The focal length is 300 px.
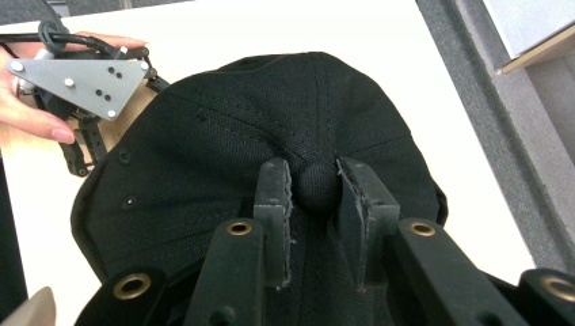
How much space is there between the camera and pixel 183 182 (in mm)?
125

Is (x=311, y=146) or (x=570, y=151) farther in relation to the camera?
(x=570, y=151)

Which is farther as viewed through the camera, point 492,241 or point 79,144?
point 492,241

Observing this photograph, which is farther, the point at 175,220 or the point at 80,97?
the point at 80,97

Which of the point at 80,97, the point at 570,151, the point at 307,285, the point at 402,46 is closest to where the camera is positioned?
the point at 307,285

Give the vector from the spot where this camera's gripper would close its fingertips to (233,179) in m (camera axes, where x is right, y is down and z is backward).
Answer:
(-0.030, 0.000, -0.003)

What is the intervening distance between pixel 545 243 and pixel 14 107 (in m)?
1.577

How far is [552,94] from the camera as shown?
132.9cm

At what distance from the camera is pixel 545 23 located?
1090 millimetres

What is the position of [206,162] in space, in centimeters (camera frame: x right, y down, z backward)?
(-3.2, 0.0, -11.9)

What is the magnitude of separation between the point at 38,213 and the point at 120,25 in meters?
0.242

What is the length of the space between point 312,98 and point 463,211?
0.393 metres

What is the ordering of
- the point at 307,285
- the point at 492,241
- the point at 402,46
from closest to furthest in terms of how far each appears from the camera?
1. the point at 307,285
2. the point at 492,241
3. the point at 402,46

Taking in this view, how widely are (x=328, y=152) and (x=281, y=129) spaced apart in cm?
2.0

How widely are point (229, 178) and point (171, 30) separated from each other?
348 mm

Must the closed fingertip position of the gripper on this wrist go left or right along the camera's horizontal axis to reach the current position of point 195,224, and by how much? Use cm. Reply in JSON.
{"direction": "left", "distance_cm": 4.5}

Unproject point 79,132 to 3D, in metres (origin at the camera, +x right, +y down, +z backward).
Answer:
(-0.205, -0.030, -0.289)

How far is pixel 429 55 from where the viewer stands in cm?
46.6

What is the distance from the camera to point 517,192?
117.9 cm

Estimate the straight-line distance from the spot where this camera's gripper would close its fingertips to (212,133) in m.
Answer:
0.043

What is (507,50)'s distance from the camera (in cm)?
123.9

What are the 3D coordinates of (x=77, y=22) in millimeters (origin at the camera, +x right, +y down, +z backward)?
(-258, -173, -361)

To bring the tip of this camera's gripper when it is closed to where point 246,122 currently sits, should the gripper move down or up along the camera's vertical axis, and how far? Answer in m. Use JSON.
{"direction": "up", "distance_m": 0.022}

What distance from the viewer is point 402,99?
1.431 ft

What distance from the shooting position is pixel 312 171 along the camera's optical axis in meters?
0.098

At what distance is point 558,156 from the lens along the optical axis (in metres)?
1.253

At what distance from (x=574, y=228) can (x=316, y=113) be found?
1.593 meters
